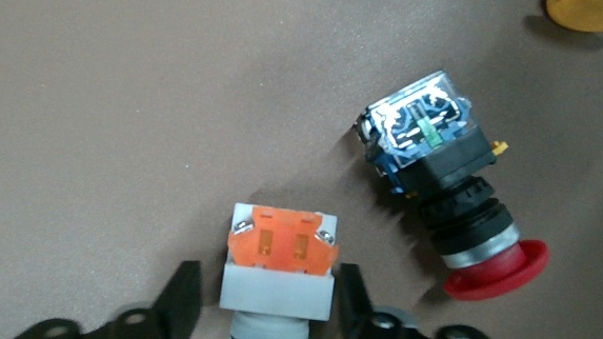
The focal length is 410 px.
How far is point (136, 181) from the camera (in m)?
0.16
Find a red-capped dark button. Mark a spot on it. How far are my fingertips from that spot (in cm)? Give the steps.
Where the fingertips would meet: at (269, 299), depth ≈ 16.4 cm
Red-capped dark button: at (517, 266), depth ≈ 13.7 cm
Ahead = object depth - fingertip depth = 13.7 - 16.4 = -2.7 cm
Right of the fingertips ≈ 8.6 cm
Down from the fingertips ≈ -2.1 cm
Distance = sqrt(ahead^2 + right^2 + down^2) = sqrt((-2.7)^2 + 8.6^2 + (-2.1)^2) = 9.3 cm
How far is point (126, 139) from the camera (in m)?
0.16
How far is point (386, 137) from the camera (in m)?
0.14
